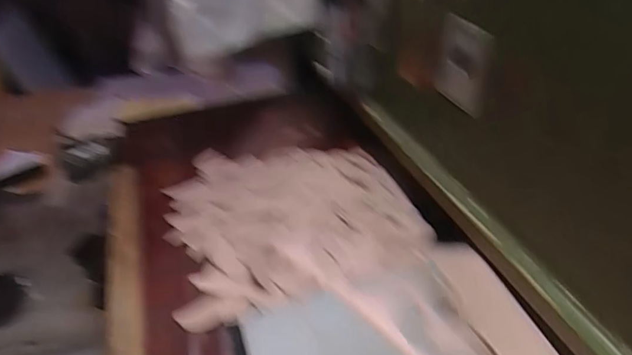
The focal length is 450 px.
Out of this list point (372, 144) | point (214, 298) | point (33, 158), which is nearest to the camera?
point (214, 298)

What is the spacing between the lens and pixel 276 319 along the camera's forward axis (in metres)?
0.490

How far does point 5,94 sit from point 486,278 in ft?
6.684

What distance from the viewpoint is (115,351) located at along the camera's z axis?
45.7 centimetres

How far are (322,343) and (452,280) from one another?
156 mm

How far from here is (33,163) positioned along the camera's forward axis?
1153 mm

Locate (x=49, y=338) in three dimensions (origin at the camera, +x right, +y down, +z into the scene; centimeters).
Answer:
(-73.6, 44.6, 123.7)

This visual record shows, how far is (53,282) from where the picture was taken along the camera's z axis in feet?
4.192

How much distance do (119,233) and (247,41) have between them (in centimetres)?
34.8

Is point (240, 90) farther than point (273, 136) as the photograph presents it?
Yes

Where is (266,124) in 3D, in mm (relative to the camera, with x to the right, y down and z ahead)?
(-90, -97, 814)

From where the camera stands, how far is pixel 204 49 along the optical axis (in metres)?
0.705

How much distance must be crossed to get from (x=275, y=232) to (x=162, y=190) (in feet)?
0.717

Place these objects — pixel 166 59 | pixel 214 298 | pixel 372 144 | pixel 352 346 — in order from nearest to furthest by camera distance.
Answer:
1. pixel 352 346
2. pixel 214 298
3. pixel 372 144
4. pixel 166 59

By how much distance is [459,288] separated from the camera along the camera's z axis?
478 millimetres

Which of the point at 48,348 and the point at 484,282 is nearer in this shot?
the point at 484,282

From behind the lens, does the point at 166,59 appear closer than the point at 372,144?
No

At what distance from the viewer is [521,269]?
0.431 metres

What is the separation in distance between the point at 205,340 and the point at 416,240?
27.2 centimetres

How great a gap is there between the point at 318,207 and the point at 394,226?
0.104 m

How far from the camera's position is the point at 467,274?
1.570 feet

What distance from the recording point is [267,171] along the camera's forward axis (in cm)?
69.5

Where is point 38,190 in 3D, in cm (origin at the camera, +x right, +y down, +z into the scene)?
(-66.0, 3.0, 106.5)
